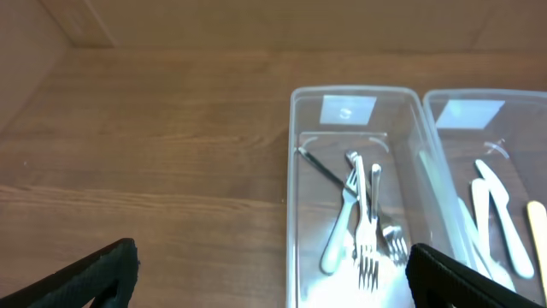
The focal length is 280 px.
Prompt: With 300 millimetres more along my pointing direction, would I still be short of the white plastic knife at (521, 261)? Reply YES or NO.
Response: NO.

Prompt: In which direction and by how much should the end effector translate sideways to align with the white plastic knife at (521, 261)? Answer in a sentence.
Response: Laterally, the white plastic knife at (521, 261) lies away from the gripper tips by 32.0 centimetres right.

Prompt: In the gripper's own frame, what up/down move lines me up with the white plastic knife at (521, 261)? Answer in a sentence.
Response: The TCP, moving up or down in the tool frame to center on the white plastic knife at (521, 261), needs to go 20.7 centimetres down.

